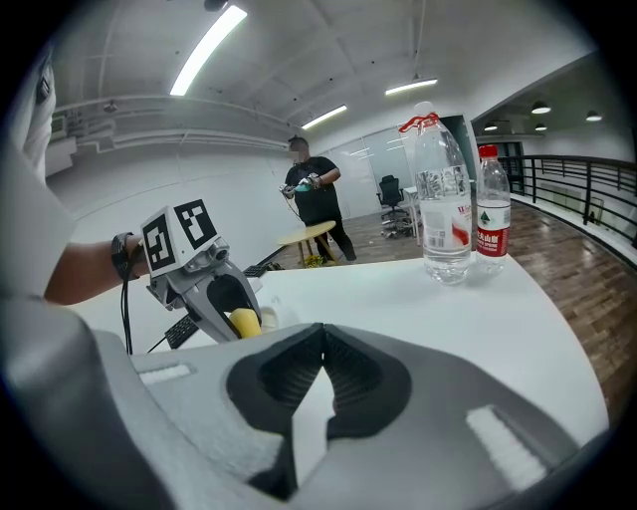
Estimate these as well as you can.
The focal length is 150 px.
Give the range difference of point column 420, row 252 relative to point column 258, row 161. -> -166.5 cm
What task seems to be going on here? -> Handling a yellow object with a gripper
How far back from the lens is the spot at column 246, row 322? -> 16.4 cm
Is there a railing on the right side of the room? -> Yes, there is a dark railing on the right.
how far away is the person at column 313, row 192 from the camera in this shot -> 141.1 cm
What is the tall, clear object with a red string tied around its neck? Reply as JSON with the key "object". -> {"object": "plastic bottle"}
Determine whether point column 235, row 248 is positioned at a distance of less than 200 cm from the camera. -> nope
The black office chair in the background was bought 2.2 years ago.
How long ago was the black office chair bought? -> 2.2 years ago
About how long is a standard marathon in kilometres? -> About 42 kilometres
